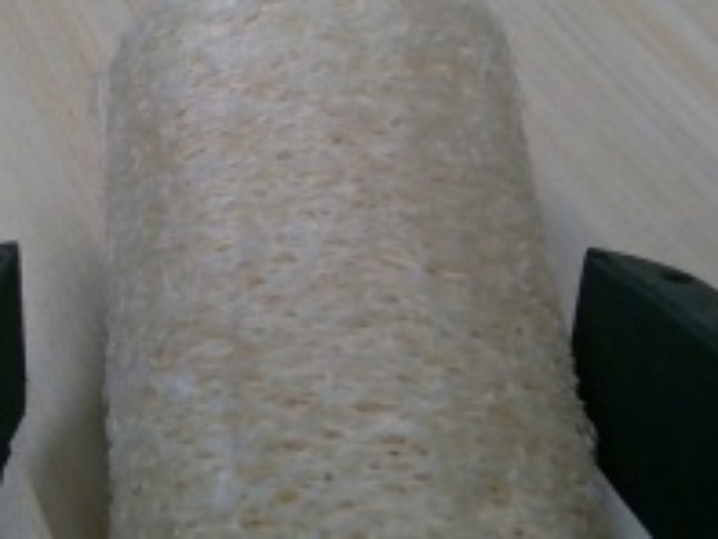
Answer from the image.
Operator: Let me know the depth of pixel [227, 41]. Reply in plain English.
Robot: From where the picture was taken, pixel [227, 41] is about 3.0 inches away.
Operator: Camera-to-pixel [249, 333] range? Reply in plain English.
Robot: In camera coordinates, pixel [249, 333] has a depth of 2.6 inches.
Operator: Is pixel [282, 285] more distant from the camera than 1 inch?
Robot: yes
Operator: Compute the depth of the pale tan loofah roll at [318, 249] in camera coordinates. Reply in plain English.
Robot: The distance between the lens and the pale tan loofah roll at [318, 249] is 2.7 inches.
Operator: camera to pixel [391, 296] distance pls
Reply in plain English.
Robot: The range from the camera to pixel [391, 296] is 2.7 inches.
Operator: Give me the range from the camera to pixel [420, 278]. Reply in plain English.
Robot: From where the picture was taken, pixel [420, 278] is about 2.8 inches away.
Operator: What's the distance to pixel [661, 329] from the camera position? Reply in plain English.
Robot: In camera coordinates, pixel [661, 329] has a depth of 3.2 inches.
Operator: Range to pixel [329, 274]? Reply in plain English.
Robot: The camera sees pixel [329, 274] at a depth of 2.7 inches.
